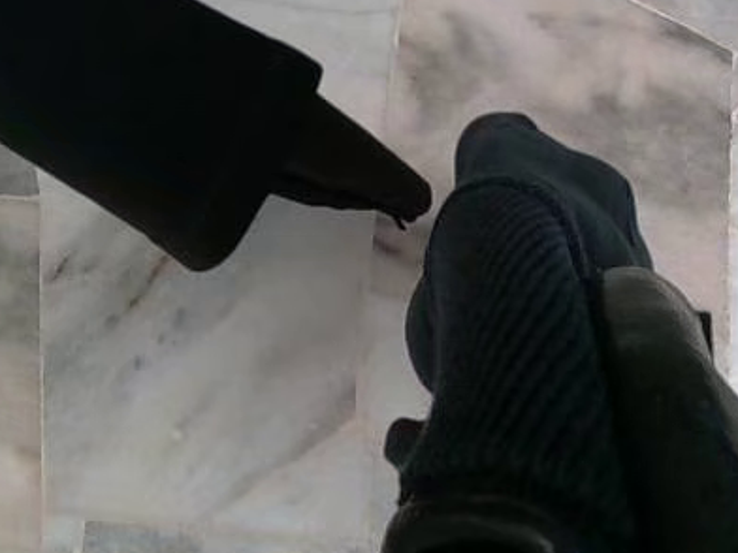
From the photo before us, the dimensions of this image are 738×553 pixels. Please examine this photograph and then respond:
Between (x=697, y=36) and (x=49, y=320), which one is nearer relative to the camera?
(x=697, y=36)

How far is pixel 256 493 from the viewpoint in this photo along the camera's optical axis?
0.701 meters

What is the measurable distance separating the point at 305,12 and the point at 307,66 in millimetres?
581

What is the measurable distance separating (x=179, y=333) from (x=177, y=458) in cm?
11.4

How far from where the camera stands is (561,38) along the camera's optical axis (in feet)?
2.284

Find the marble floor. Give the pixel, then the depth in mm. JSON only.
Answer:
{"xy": [185, 365], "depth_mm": 738}

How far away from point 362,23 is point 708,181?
1.210 feet

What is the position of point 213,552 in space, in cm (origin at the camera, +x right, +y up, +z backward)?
(-13.7, -24.5, -70.3)

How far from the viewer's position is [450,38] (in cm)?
72.6

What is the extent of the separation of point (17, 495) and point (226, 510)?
21.1cm

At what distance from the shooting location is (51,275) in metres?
0.792

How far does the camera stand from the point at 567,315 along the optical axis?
6.6cm

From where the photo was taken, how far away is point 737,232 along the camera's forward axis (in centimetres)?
63.1

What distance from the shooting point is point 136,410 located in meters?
0.744

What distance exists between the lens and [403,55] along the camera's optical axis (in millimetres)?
735

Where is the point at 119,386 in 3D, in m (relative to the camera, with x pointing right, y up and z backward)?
(-0.235, -0.104, -0.752)
